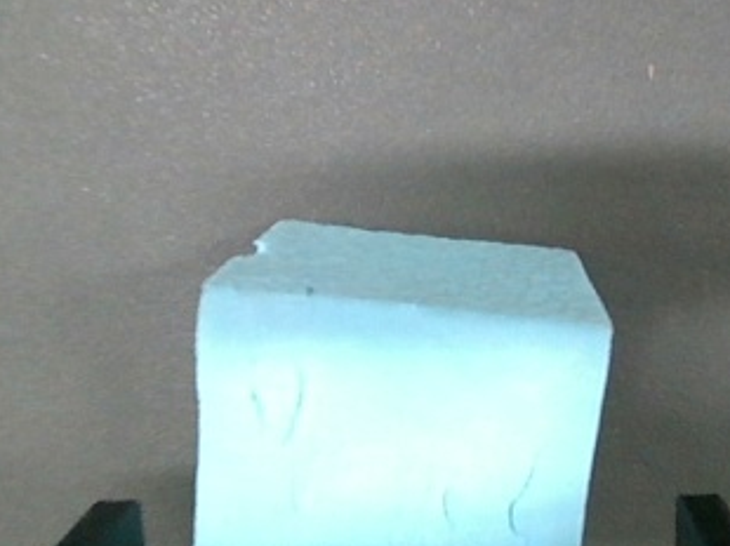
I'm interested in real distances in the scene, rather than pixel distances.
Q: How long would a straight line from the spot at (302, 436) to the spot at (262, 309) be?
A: ~1.8 centimeters
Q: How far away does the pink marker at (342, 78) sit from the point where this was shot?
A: I can't answer that: there isn't a pink marker in the photo.
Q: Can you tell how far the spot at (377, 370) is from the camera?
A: About 12.4 centimeters from the camera.
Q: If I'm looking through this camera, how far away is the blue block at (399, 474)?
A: That's 12.6 centimeters.
